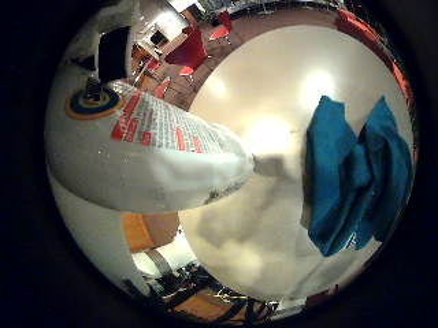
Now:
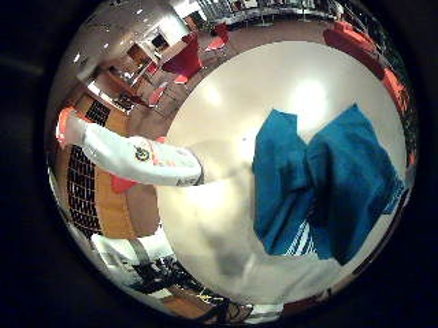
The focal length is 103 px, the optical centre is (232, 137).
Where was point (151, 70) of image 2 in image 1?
[152, 66]
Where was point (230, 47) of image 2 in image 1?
[234, 35]
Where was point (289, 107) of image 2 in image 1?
[332, 94]
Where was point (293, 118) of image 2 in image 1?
[341, 107]
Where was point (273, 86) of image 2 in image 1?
[310, 70]
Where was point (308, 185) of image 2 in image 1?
[369, 180]
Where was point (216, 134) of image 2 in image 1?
[252, 125]
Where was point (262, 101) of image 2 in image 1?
[303, 85]
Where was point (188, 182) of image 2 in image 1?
[225, 191]
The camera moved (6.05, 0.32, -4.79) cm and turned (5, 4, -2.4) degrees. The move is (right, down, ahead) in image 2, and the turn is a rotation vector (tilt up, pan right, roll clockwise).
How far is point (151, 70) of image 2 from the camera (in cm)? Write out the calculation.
In image 1: (152, 66)
Lens distortion: too large to triangulate
Depth by eye: about 248.8 cm
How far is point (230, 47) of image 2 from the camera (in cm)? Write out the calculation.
In image 1: (234, 35)
Lens distortion: too large to triangulate
Depth by eye: about 199.8 cm
